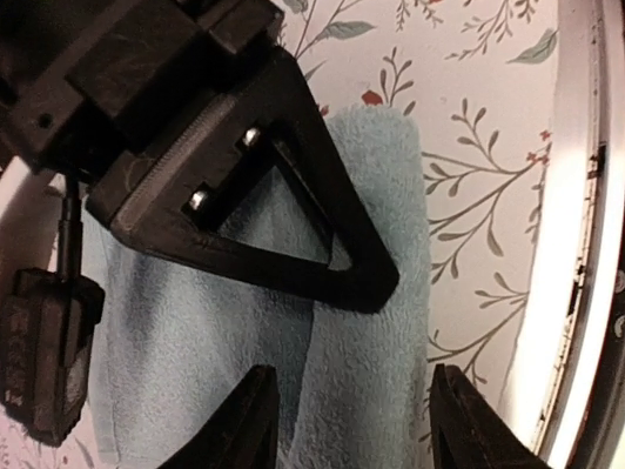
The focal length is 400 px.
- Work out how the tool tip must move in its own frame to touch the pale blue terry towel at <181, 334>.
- 77 millimeters to the left, 43 millimeters down, 51 millimeters forward.
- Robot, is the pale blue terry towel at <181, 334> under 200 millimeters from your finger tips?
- Yes.
